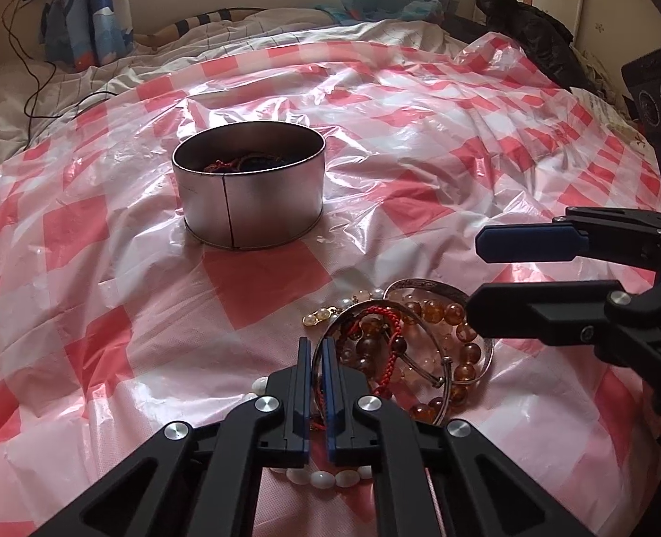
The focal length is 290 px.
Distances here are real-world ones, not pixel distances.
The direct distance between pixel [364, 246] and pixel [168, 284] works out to 0.114 m.
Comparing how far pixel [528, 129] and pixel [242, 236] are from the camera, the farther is pixel [528, 129].
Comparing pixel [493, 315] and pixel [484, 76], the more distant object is pixel [484, 76].
